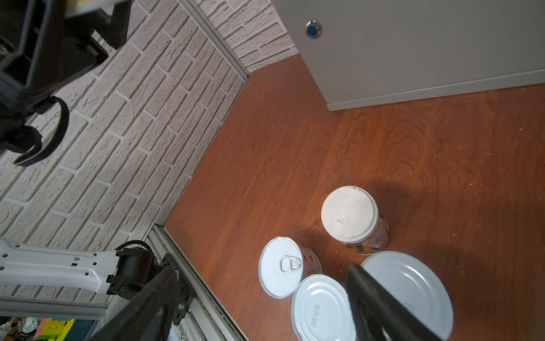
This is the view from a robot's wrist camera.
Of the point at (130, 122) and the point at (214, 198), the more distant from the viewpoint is the point at (130, 122).
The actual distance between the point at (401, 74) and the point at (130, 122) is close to 75.3 cm.
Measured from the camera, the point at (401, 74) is 29.9 cm away.
